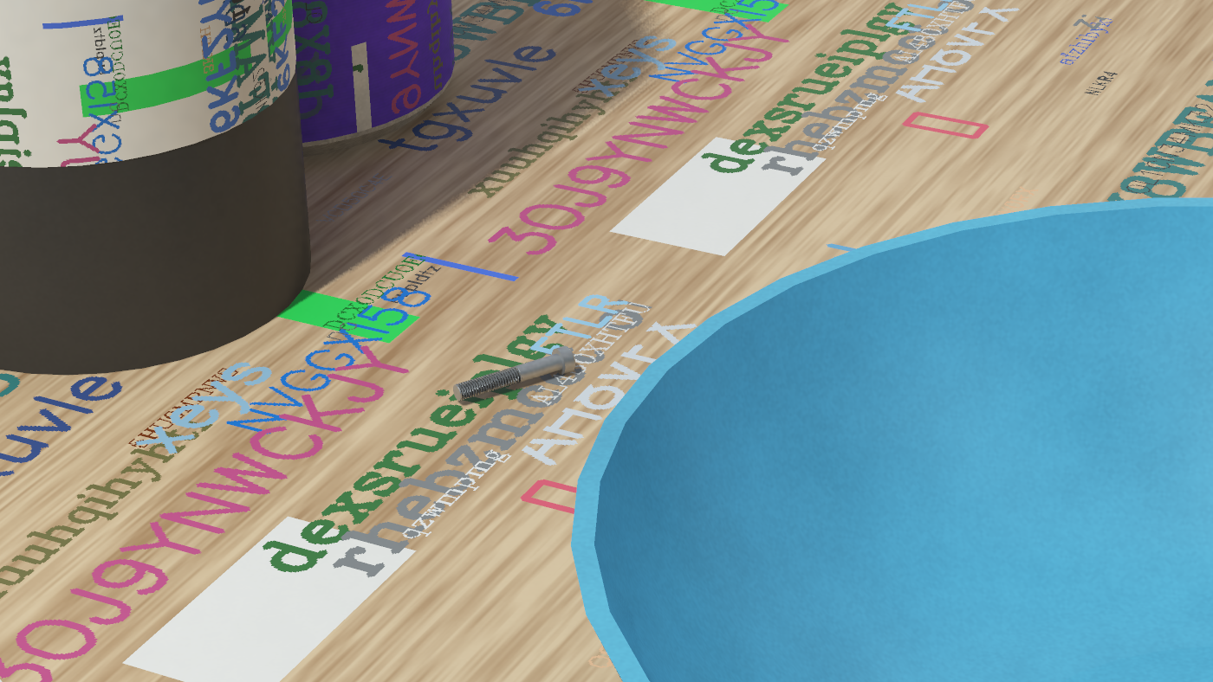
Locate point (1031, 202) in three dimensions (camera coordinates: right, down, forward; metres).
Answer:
(0.080, -0.026, 0.601)

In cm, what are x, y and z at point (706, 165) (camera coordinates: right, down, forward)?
(1.9, -3.4, 61.9)

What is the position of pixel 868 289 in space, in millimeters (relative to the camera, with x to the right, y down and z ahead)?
(39, -8, 474)

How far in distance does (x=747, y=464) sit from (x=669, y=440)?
18 mm

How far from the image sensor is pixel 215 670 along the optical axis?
0.47 meters

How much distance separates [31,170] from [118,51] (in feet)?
0.09

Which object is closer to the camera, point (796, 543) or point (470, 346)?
point (796, 543)

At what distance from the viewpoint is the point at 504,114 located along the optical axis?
0.64 metres

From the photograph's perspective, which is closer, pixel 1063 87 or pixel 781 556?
pixel 781 556

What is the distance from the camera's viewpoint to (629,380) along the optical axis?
1.789 ft

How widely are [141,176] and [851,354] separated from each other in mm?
135

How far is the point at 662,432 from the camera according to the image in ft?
1.45

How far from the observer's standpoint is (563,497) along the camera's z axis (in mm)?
512

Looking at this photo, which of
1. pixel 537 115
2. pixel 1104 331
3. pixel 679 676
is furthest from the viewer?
pixel 537 115

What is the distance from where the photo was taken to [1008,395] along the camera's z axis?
0.48 m

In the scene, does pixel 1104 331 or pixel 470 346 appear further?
pixel 470 346

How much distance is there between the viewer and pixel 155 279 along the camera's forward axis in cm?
54.6

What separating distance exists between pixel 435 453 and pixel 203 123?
7.0 cm

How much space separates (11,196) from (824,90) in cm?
18.5

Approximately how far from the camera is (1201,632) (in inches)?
18.36

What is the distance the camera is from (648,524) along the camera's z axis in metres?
0.43

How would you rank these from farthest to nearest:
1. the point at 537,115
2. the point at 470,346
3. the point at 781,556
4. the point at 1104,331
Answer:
the point at 537,115 → the point at 470,346 → the point at 1104,331 → the point at 781,556

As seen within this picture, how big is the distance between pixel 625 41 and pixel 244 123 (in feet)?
0.48
